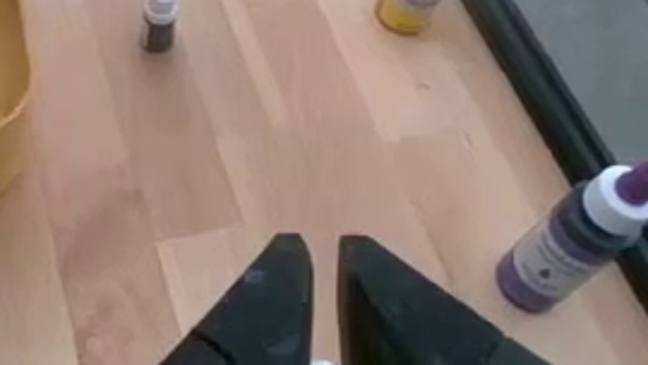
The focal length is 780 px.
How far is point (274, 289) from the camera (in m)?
0.086
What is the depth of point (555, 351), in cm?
38.6
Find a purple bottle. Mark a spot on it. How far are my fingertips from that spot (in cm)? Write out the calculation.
Where the fingertips would meet: pixel (316, 291), depth ≈ 10.9 cm
Purple bottle: pixel (594, 226), depth ≈ 33.6 cm
Ahead = object depth - fingertip depth = 33.6 - 10.9 = 22.7 cm
Right of the fingertips ≈ 14.2 cm
Down from the fingertips ≈ 1.1 cm
Total distance = sqrt(ahead^2 + right^2 + down^2) = sqrt(22.7^2 + 14.2^2 + 1.1^2) = 26.8 cm
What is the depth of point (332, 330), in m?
0.373
